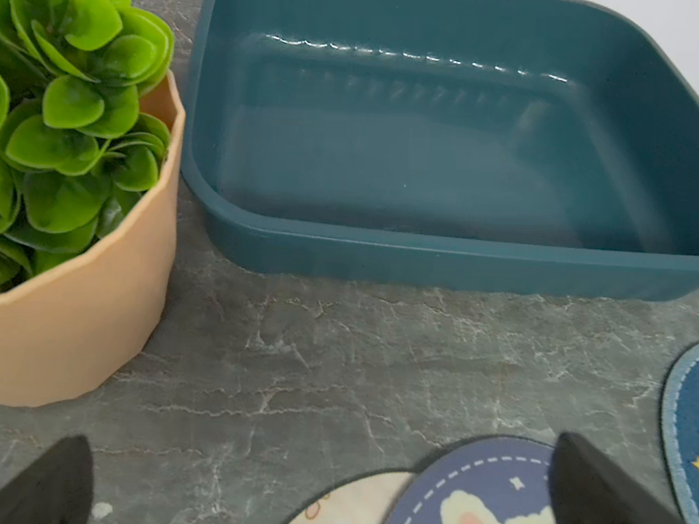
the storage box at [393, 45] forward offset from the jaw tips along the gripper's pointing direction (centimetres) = 34.6
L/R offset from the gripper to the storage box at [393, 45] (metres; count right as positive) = 0.074
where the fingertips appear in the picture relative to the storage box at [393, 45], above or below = below
